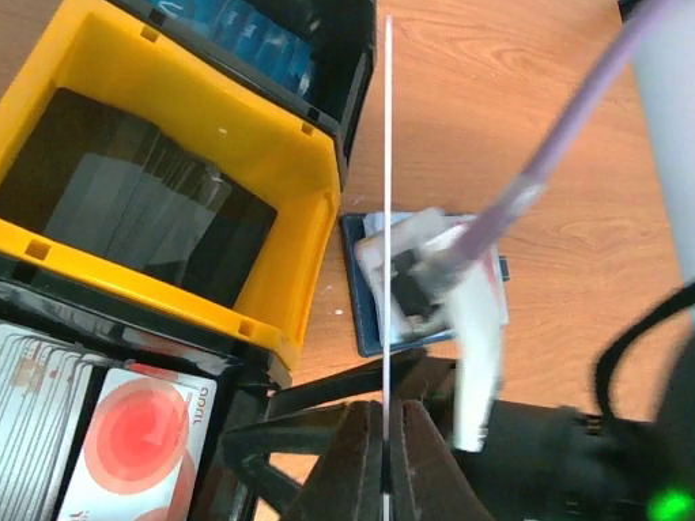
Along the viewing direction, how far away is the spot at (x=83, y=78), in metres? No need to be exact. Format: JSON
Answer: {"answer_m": 0.27}
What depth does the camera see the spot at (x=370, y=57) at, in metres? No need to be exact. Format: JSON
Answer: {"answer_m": 0.38}
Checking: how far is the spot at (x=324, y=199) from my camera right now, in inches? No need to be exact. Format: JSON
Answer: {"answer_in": 13}
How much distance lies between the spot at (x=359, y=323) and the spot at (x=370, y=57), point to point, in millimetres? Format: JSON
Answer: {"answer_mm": 192}
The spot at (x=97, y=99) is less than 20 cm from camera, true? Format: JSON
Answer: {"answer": false}
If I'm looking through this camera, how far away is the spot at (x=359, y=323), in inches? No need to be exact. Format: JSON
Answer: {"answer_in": 15}
